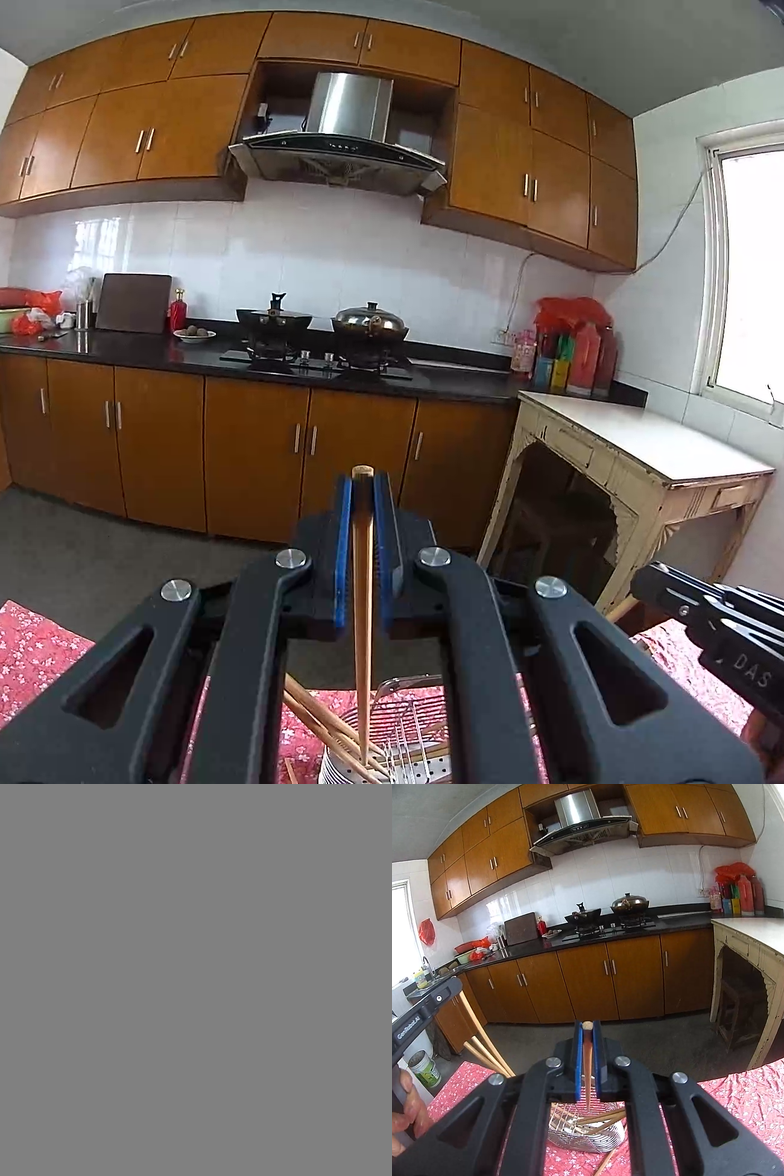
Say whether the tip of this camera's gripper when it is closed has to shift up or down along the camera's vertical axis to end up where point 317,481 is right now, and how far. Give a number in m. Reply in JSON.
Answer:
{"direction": "down", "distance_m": 0.296}

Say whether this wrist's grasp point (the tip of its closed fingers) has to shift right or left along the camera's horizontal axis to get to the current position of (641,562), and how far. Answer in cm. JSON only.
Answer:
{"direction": "right", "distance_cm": 61.2}

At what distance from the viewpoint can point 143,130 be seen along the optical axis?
102.1 cm

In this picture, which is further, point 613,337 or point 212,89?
point 613,337

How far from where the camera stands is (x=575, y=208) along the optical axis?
57.44 inches

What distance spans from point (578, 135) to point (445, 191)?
34.05 inches

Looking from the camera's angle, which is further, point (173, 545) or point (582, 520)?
point (173, 545)

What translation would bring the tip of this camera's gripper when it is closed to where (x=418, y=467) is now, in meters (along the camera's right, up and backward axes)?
(0.111, -0.248, -1.258)

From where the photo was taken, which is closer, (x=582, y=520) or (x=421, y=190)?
(x=582, y=520)

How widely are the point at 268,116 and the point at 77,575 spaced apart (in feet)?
7.090

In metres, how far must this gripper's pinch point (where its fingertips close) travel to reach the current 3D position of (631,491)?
0.858

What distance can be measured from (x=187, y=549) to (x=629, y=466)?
1.534 metres

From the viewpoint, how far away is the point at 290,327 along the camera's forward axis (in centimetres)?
137.4

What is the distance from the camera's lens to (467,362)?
1904 mm

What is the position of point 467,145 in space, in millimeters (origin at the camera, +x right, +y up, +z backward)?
(337, 1040, -1304)

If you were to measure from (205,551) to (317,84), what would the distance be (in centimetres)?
203.6

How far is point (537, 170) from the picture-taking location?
138.2 cm

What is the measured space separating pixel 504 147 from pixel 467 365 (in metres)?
1.105

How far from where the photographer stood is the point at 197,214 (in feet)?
4.910

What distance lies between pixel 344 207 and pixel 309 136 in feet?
1.710

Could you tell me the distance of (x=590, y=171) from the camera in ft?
4.683

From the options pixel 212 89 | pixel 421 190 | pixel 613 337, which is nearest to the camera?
pixel 212 89

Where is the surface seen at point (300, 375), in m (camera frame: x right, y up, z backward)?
(-0.306, 0.054, -1.235)

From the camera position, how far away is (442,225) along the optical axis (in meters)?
1.669

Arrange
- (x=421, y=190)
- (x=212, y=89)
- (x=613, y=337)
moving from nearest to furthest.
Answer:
(x=212, y=89) → (x=421, y=190) → (x=613, y=337)

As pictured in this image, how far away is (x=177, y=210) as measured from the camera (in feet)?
4.813

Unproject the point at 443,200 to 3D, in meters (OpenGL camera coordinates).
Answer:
(0.230, 0.801, -1.404)
